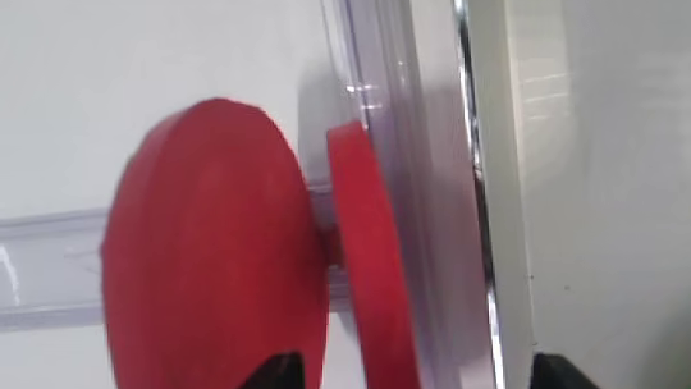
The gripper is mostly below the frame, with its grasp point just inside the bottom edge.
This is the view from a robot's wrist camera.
how much do we shift the wrist sideways to center the fingers on the wider slice seen at <211, 301>
Give it in millimeters. Leave out the unit. Count right as positive. -37
How far laterally do the gripper fingers have to travel to be aligned with the thinner slice seen at <378, 339>? Give it in millimeters. Leave out the unit. Use signs: + is right. -6
